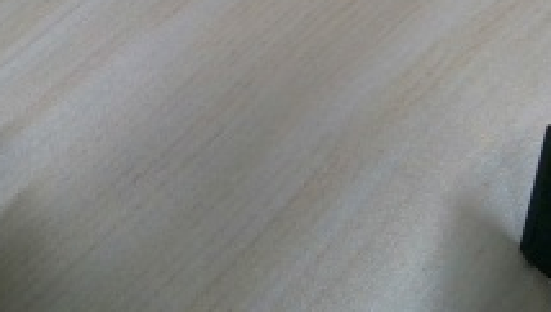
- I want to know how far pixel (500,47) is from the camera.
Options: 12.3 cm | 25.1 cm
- 12.3 cm
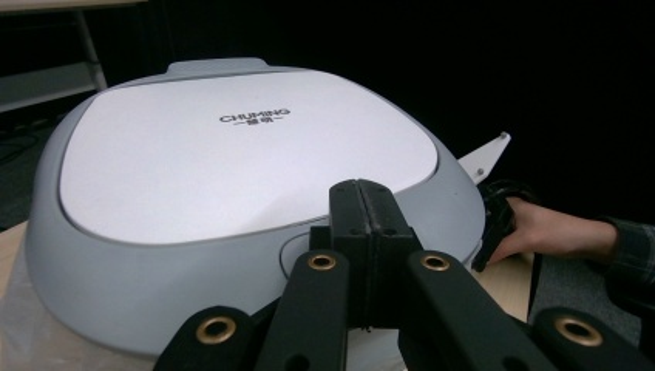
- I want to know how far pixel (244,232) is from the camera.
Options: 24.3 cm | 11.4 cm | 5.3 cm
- 11.4 cm
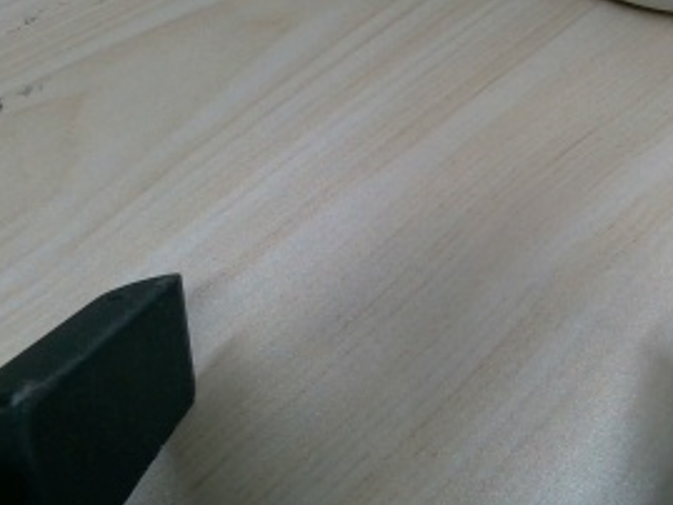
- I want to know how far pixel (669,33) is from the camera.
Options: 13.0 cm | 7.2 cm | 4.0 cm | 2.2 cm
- 13.0 cm
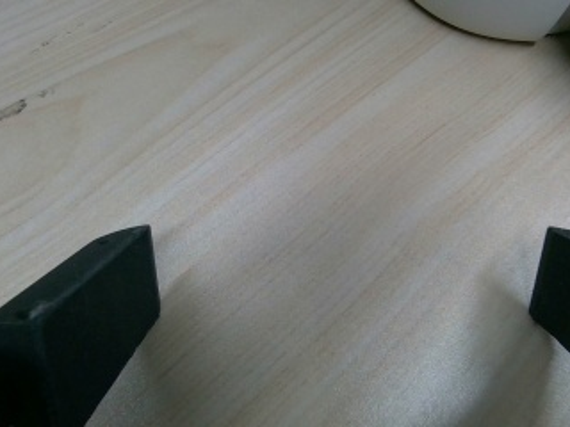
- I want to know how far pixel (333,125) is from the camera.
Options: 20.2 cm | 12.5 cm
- 12.5 cm
